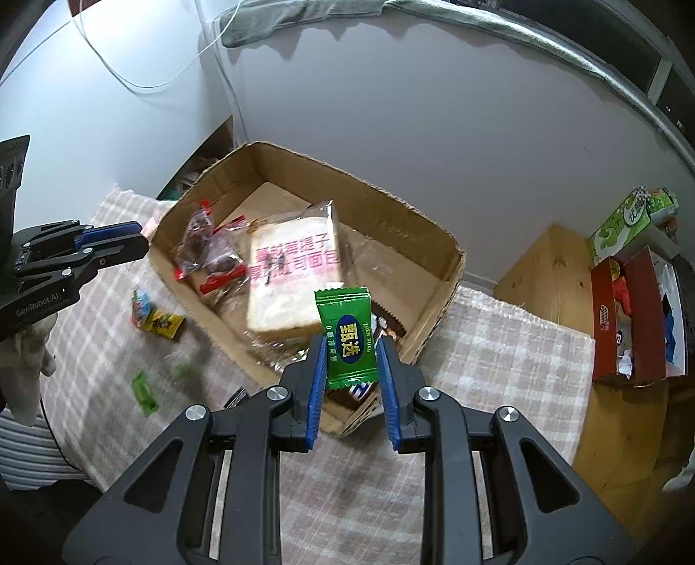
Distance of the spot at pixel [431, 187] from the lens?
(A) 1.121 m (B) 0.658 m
(B)
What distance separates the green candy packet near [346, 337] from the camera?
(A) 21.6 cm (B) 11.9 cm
(B)
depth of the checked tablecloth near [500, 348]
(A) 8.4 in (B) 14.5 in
(A)
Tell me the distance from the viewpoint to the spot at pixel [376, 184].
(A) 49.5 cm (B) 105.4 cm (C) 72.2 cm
(C)
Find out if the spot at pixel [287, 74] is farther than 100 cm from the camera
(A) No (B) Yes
(A)
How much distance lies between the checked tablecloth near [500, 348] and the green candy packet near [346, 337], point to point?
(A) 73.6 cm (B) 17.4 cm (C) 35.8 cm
(B)
